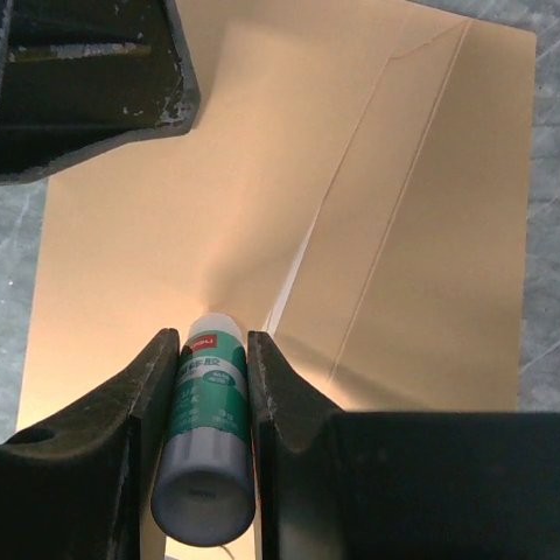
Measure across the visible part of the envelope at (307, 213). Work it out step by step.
Real span ≈ 15.2 cm
Edges: (46, 213), (525, 213)
Span in pixels = 525 - 46 = 479 px
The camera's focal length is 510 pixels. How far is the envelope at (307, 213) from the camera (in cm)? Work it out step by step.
Distance from the camera = focal length × real span / span in pixels = 510 × 15.2 / 479 = 16.2 cm
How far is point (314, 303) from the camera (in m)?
0.168
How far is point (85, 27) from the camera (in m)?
0.099
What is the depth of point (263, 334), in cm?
13.6
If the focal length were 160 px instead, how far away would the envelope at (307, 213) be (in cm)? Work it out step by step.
Distance from the camera = focal length × real span / span in pixels = 160 × 15.2 / 479 = 5.1 cm
